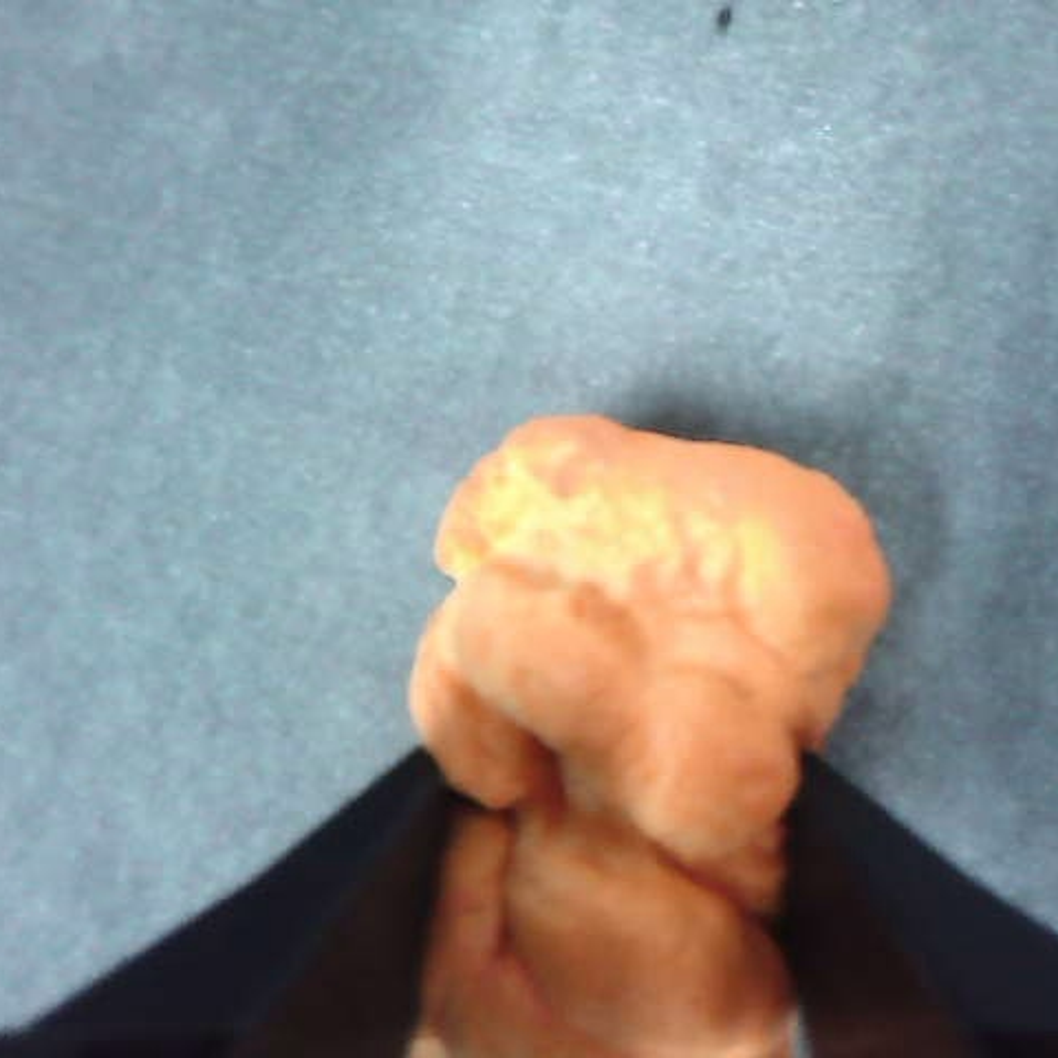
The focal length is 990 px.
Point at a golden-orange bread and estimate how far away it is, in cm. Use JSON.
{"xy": [657, 622], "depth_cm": 10.0}
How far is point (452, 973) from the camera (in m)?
0.100
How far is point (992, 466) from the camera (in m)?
0.140
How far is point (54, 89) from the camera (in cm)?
17.1
